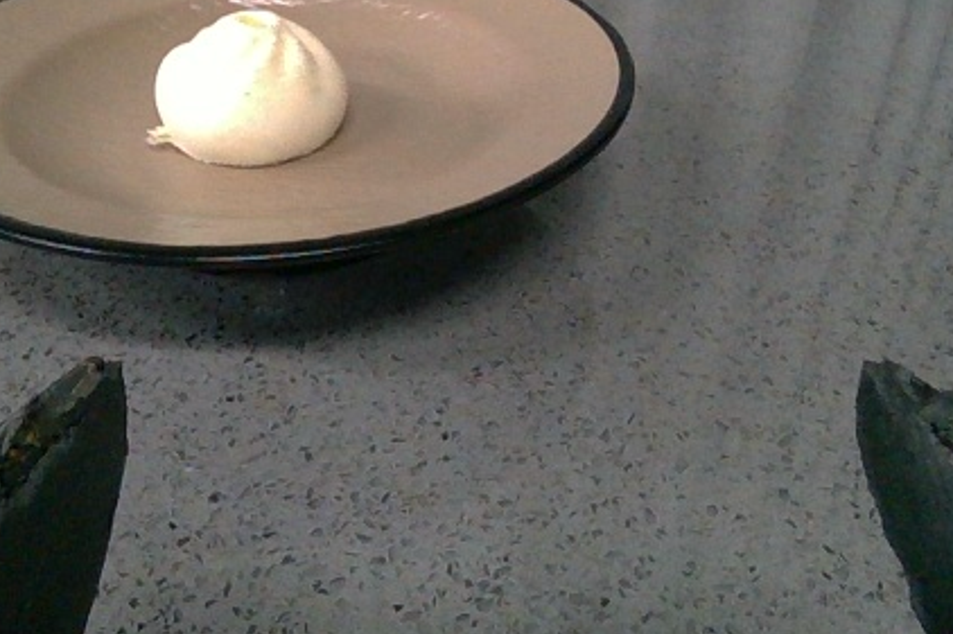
<question>how wide is the bun, more than 31 millimeters? Yes or no?</question>
<answer>yes</answer>
<question>Of the bun and the plate, which lies nearer to the camera?</question>
<answer>bun</answer>
<question>Roughly how far is the plate at x=418, y=59 from the bun at x=254, y=89 in the actual scene (mm)? Digits only.</question>
<answer>84</answer>
